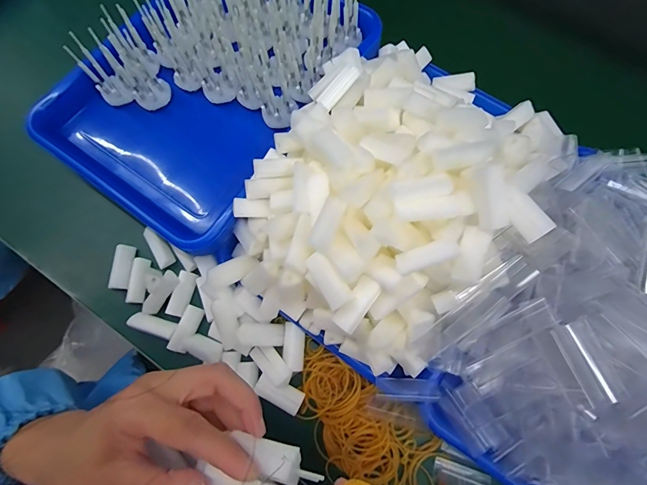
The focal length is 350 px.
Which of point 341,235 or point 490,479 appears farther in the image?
point 490,479

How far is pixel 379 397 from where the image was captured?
0.322 m

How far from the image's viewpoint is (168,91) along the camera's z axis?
0.395 metres

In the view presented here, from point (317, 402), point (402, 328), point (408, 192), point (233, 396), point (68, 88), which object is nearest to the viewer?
point (233, 396)

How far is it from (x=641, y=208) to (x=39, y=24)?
2.551 ft

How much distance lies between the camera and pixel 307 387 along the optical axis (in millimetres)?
338

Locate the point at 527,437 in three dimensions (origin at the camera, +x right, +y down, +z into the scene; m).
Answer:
(0.162, 0.155, 0.281)

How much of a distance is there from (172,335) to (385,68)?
334 mm

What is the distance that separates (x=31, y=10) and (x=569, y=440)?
806mm

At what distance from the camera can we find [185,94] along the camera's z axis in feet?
1.320

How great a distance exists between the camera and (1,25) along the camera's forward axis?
49.6 cm

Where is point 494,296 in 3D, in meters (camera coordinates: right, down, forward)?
(0.135, 0.043, 0.279)

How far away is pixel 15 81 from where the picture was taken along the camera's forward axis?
576mm

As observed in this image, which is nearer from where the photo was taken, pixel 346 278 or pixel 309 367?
pixel 346 278

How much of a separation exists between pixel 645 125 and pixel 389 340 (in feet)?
4.672

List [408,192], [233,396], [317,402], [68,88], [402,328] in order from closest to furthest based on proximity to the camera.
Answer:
[233,396]
[408,192]
[402,328]
[317,402]
[68,88]

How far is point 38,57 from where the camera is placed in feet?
1.841

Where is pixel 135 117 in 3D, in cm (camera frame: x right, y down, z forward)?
(-21.9, -14.5, 41.1)

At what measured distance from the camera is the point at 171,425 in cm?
20.1

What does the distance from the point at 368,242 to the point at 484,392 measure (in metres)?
0.162

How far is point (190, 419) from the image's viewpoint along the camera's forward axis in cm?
20.5

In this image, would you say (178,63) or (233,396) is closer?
(233,396)

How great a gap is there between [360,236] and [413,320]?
8.5 cm
